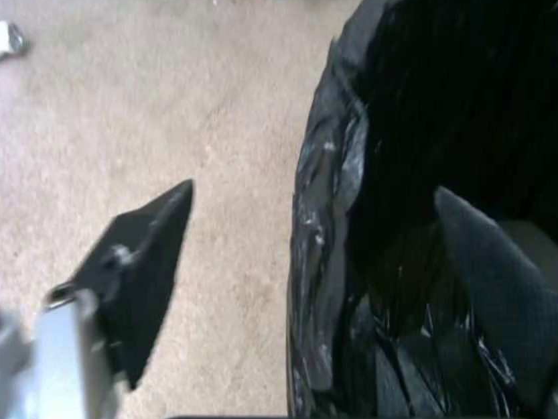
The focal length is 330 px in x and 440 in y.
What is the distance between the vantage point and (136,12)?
507 mm

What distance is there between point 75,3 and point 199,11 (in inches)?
8.21

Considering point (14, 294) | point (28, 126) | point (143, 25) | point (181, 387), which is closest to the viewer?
point (181, 387)

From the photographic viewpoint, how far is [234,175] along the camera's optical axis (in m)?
0.395

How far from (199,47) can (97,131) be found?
0.165 metres

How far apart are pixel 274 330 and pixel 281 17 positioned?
35.0 centimetres

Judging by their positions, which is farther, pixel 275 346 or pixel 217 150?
pixel 217 150

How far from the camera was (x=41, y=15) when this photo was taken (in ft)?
1.682

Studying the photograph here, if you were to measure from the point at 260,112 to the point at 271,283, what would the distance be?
0.574 feet

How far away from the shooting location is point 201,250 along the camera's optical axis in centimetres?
36.1

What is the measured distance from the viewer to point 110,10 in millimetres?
512

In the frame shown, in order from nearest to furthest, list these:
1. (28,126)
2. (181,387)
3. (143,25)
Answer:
1. (181,387)
2. (28,126)
3. (143,25)

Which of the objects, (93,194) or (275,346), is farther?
(93,194)

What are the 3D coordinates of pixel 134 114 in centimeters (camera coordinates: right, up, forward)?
(-19.1, 9.4, 43.4)

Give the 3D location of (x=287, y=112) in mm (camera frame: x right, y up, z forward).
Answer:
(11, 94, 426)

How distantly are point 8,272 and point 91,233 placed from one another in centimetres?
9.1

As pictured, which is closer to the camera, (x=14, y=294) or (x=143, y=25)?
(x=14, y=294)

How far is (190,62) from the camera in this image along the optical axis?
1.526ft

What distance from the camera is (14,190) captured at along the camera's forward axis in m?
0.396

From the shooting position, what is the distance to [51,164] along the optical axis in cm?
40.9

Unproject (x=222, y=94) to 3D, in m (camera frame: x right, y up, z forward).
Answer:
(-0.076, 0.116, 0.442)

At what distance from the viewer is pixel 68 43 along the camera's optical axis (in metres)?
0.488

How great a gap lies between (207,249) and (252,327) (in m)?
0.082
